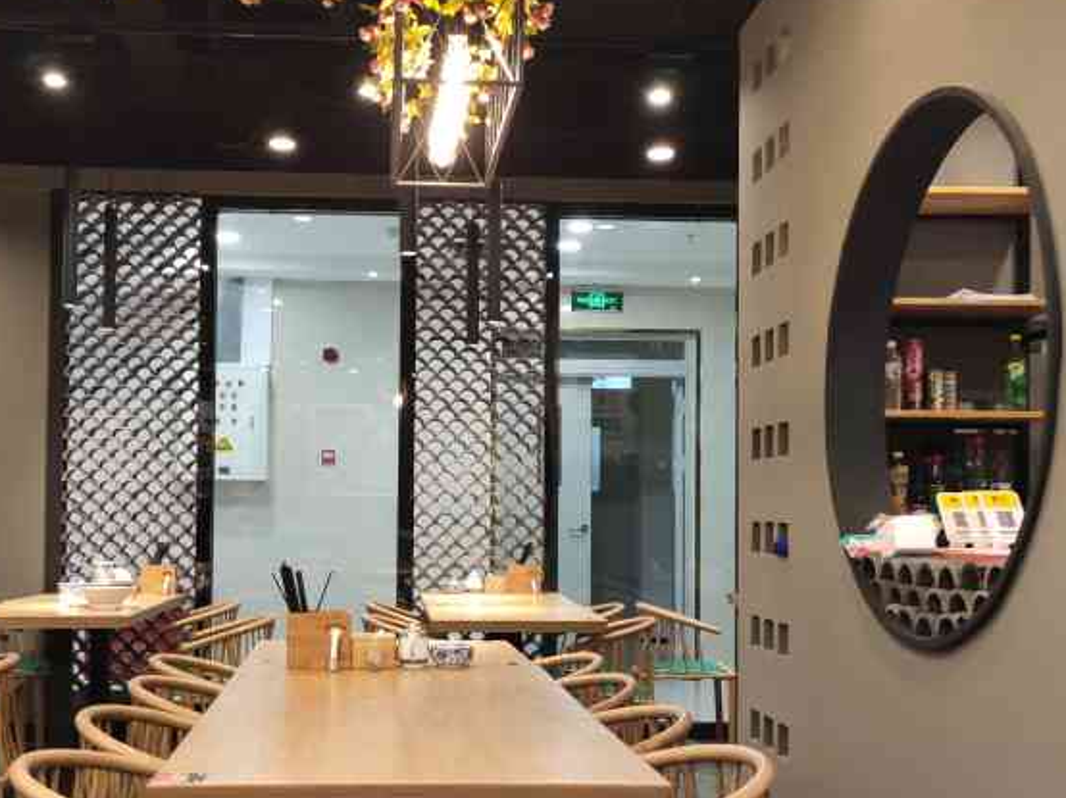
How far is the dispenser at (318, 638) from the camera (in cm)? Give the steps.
Edge pixels: (284, 642), (353, 642)
Physical size ≈ 19.2 cm
Size in pixels = 353 − 284 = 69 px
Focal length ≈ 1300 px
Depth = focal length × physical size ÷ size in pixels = 1300 × 19.2 ÷ 69 = 361.7 cm
